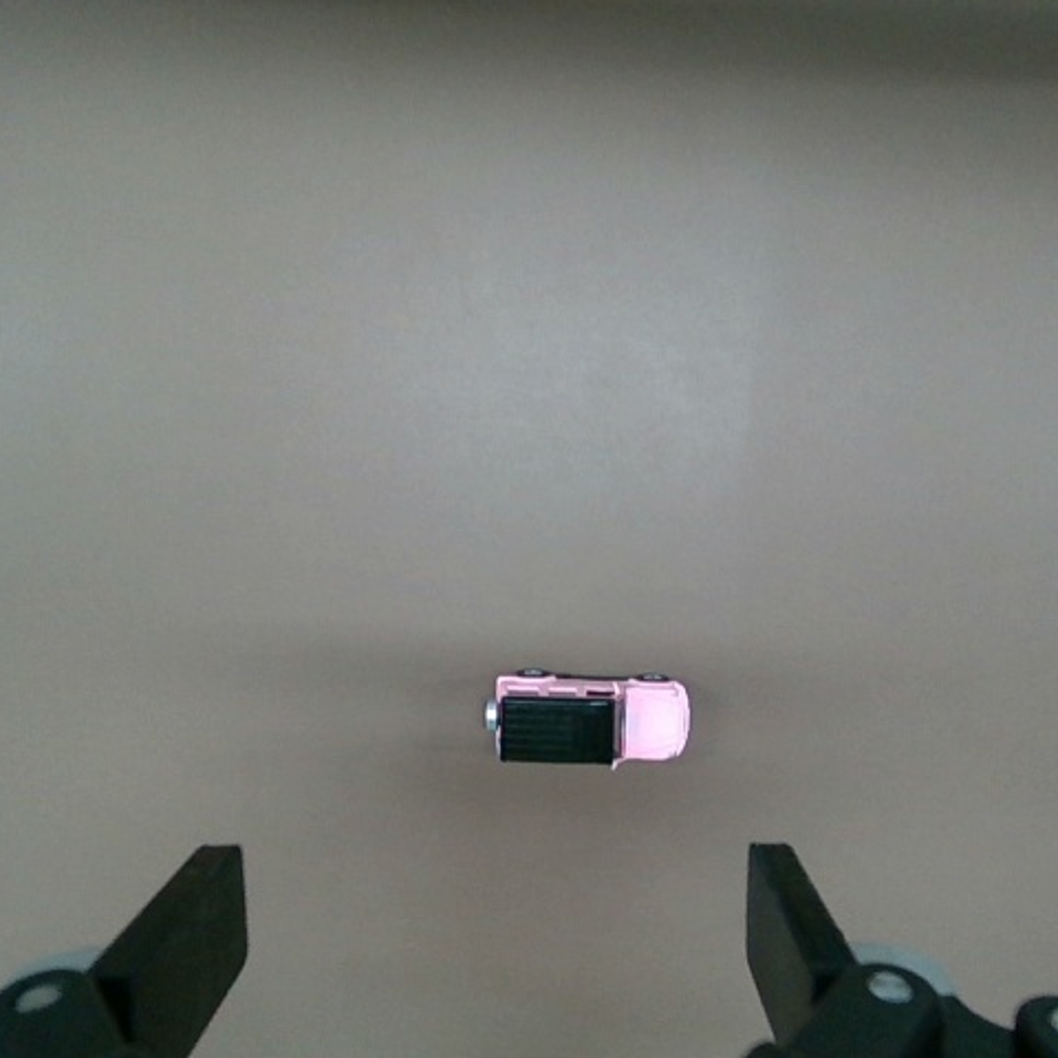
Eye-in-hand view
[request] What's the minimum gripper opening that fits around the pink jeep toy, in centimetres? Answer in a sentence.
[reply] I'd say 5.2 cm.
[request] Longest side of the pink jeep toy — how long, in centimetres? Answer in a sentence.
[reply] I'd guess 13.0 cm.
